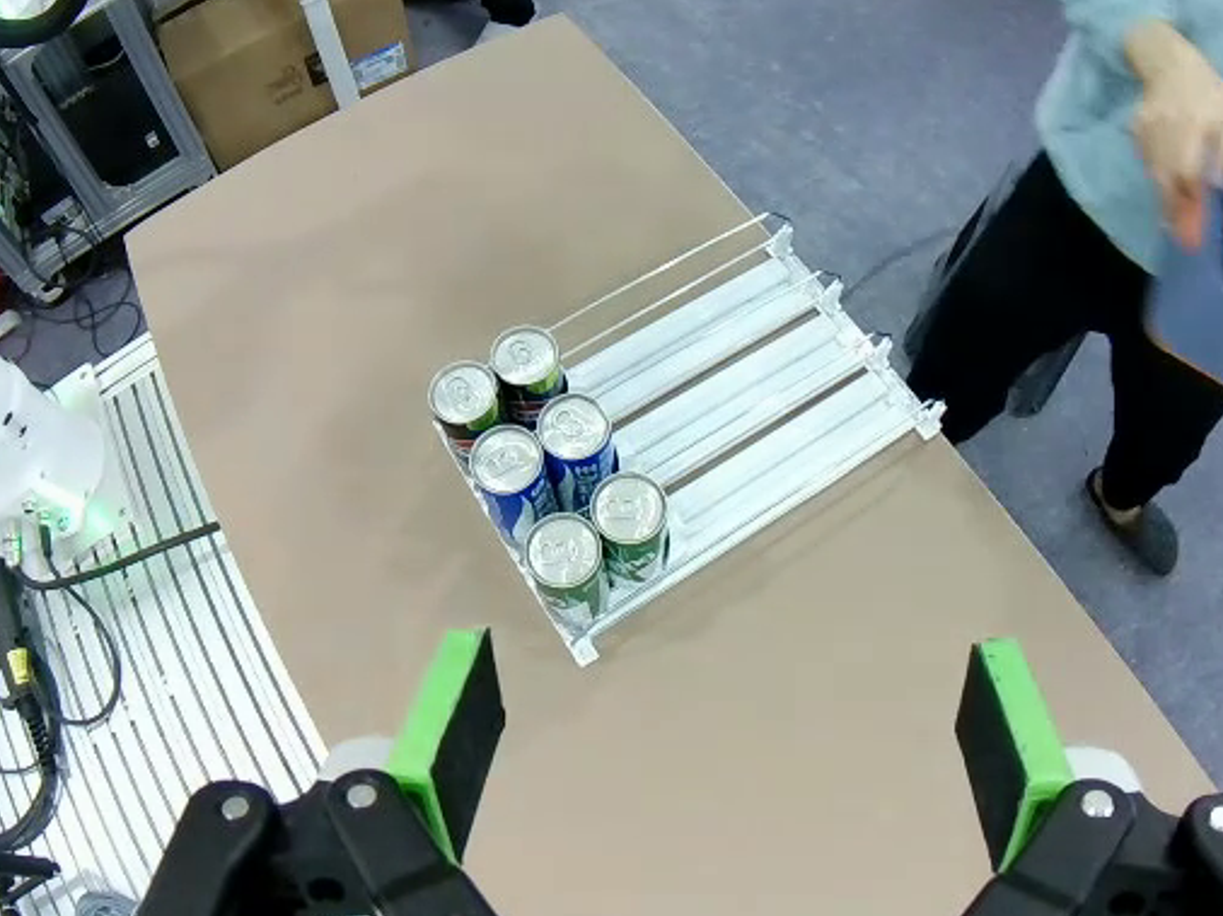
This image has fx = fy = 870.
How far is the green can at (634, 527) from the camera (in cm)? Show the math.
True size ≈ 4.5 cm
Opposite edges: (599, 530), (666, 525)
Size in pixels = sqrt((666 - 599)^2 + (530 - 525)^2) = 67 px
Depth = focal length * true size / size in pixels = 870 * 4.5 / 67 = 58.4 cm
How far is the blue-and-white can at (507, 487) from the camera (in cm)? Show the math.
True size ≈ 4.6 cm
Opposite edges: (484, 497), (544, 472)
Size in pixels = sqrt((544 - 484)^2 + (497 - 472)^2) = 65 px
Depth = focal length * true size / size in pixels = 870 * 4.6 / 65 = 61.6 cm
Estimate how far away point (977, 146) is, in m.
2.125
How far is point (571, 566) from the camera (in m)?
0.561
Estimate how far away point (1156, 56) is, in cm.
60.2
